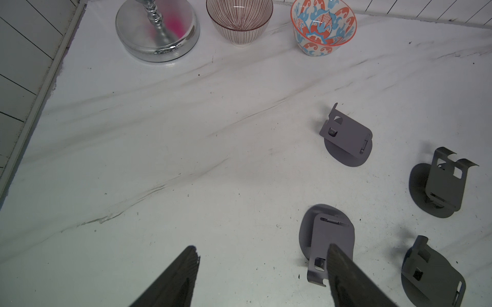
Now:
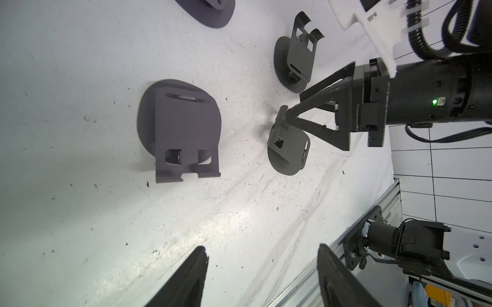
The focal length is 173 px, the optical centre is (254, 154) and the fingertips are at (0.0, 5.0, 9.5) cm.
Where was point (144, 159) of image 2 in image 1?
[299, 257]
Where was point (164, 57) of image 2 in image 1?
[319, 190]
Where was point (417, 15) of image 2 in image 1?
out of view
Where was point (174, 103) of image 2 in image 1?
[325, 224]
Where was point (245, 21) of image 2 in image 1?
[380, 157]
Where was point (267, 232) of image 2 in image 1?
out of view
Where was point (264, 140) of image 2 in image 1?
[397, 264]
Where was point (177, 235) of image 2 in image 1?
out of view
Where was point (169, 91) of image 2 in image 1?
[322, 216]
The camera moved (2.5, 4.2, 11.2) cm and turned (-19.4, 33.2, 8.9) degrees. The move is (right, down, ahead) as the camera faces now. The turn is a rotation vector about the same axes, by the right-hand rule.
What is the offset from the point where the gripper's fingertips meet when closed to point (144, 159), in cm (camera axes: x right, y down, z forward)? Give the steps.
Same point in image 1: (299, 257)
Lens distortion: small
Without the rotation = (299, 257) rotated by (19.4, -33.2, -8.9) degrees = (206, 188)
Parallax in x = 206 − 144 = 62 px
Pixels from centre = 206 − 254 = -48 px
Depth = (focal length × move right − pixels from centre × move ahead) / parallax = (173 × 2.5 − (-48) × 11.2) / 62 = (432.5 − (-537.6)) / 62 = 970.1 / 62 = 15.6 cm
Right of the camera = (x − centre x) × depth / focal length = (144 − 254) × 15.6 / 173 = -9.9 cm
Down from the camera = (y − centre y) × depth / focal length = (159 − 154) × 15.6 / 173 = 0.5 cm
From the fingertips = (right, down, depth) − fingertips = (-9.9, 0.5, 15.6) − (0.0, 5.0, 9.5) = (-9.9, -4.5, 6.1) cm
If I closed now, would that point be between the fingertips? no
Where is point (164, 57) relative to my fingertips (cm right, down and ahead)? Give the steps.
Same point in image 1: (319, 190)
Lens distortion: small, but non-square pixels can throw off triangulation
Depth ≈ 17.2 cm
Right of the camera ≈ -9.0 cm
Down from the camera ≈ -9.1 cm
From the fingertips = (right, down, depth) − fingertips = (-9.0, -9.1, 17.2) − (0.0, 5.0, 9.5) = (-9.0, -14.1, 7.7) cm
If I closed now, would that point be between the fingertips? no
